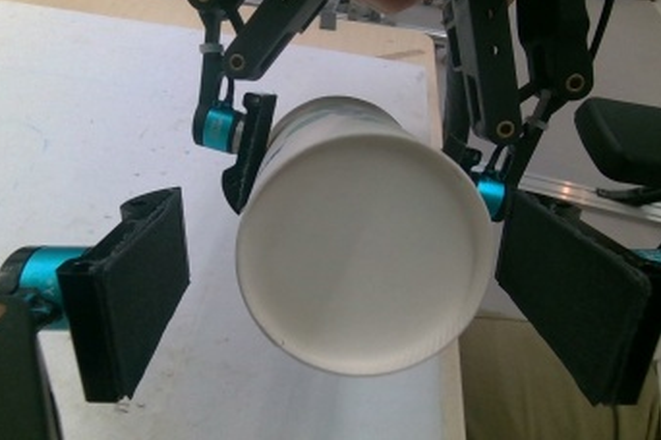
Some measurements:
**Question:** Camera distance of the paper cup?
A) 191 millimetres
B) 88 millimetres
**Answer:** B)

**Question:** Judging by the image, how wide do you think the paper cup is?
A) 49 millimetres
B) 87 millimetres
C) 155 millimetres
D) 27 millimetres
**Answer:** A)

